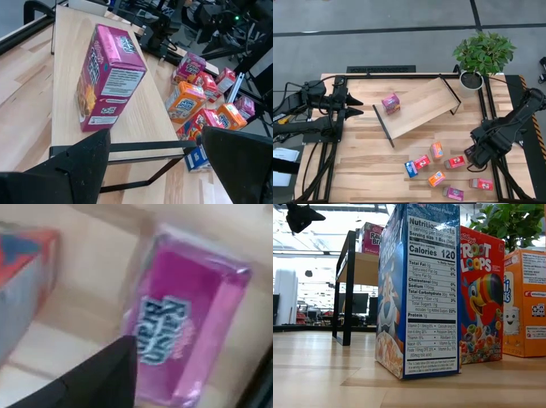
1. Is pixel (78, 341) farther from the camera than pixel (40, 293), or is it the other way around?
Pixel (78, 341).
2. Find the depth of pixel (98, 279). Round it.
25 cm.
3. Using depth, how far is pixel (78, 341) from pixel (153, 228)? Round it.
10 cm.
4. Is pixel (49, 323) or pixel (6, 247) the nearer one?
Pixel (6, 247).
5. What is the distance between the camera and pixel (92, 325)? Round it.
26 cm.
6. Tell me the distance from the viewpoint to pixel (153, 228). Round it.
24 cm.
